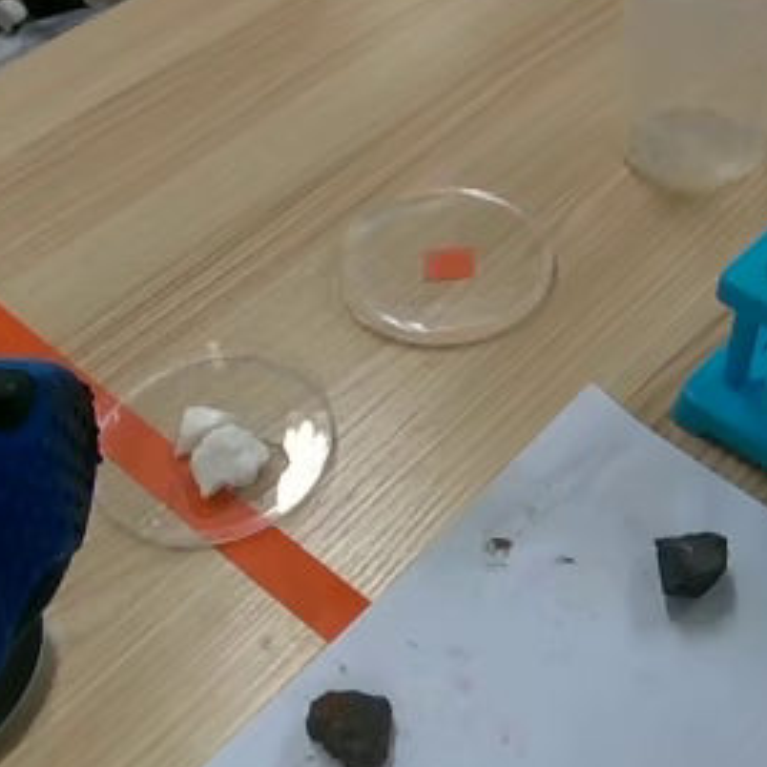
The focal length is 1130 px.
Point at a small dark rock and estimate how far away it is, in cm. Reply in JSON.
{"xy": [347, 722], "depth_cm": 32.9}
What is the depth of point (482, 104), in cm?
55.4
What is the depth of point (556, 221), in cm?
49.5
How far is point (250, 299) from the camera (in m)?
0.473
